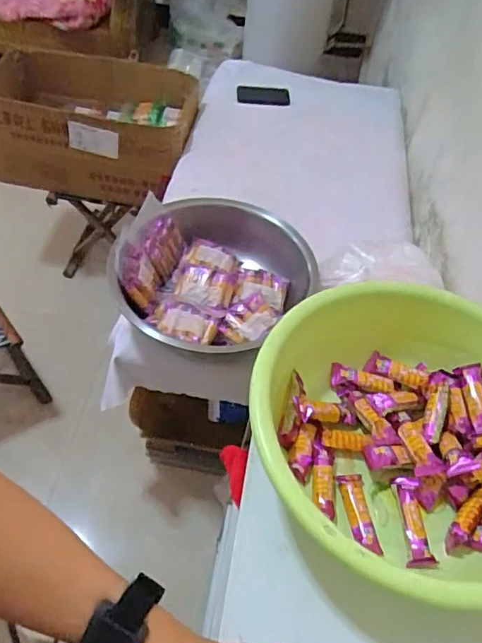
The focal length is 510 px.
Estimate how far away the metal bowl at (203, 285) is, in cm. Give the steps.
Opposite edges: (114, 275), (318, 275)
Real size ≈ 39.6 cm
Size in the image = 318 - 114 = 204 px
Depth = focal length · real size / size in the image = 510 · 39.6 / 204 = 99.0 cm
